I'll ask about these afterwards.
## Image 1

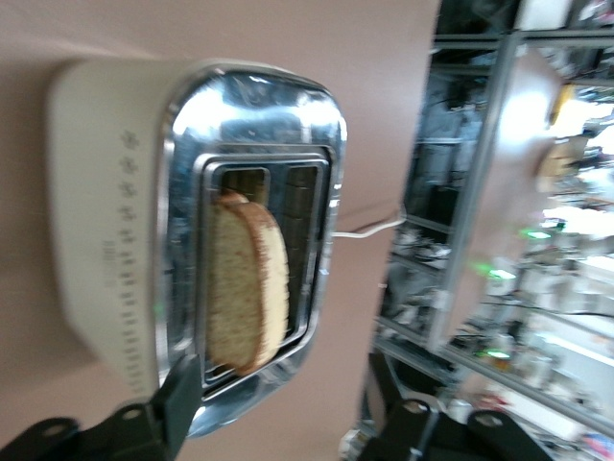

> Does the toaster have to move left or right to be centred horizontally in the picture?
right
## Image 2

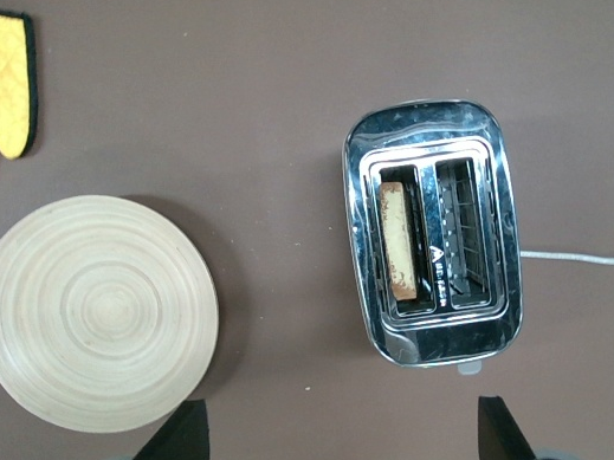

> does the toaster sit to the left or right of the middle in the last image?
right
